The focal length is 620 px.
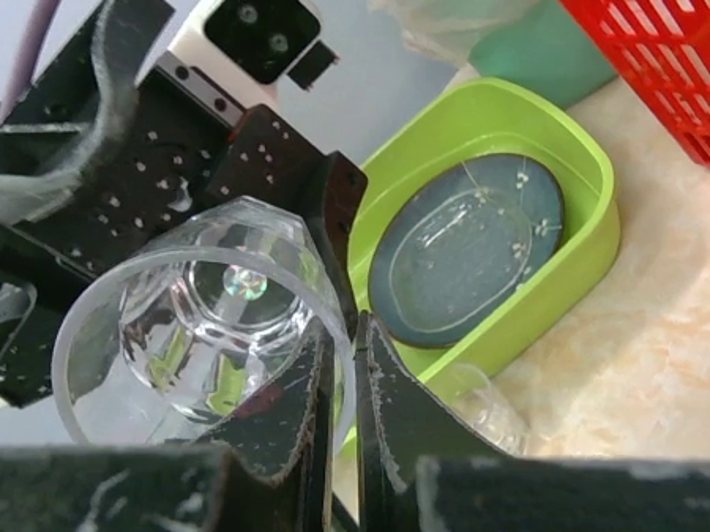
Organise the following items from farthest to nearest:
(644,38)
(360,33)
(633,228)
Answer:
(360,33) → (633,228) → (644,38)

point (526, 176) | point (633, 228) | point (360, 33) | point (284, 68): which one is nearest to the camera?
point (284, 68)

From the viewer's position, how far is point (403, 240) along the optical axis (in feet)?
2.06

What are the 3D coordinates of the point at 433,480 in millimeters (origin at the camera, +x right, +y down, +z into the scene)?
(4, 12, 34)

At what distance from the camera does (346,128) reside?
2.610 feet

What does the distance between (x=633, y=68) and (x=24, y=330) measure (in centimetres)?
39.4

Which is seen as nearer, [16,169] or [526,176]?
[16,169]

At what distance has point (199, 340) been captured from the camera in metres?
0.20

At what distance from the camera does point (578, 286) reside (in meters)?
0.47

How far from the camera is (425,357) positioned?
0.56 metres

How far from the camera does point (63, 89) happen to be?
20.6 cm

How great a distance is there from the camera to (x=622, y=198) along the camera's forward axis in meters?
0.52

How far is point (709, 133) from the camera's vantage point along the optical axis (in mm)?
417

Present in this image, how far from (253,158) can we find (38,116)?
8.1cm

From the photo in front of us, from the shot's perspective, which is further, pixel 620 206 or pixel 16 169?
pixel 620 206

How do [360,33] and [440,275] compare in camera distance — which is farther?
[360,33]

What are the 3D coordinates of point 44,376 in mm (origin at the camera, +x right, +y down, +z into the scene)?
(-163, 58, 327)

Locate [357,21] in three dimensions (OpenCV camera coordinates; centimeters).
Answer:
(0.3, -30.2, 75.1)

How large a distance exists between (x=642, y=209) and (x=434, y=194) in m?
0.21

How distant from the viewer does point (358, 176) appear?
0.905 feet

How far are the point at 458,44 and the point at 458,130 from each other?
0.399 feet

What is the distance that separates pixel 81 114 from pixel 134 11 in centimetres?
4.3

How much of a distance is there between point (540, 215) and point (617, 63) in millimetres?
163
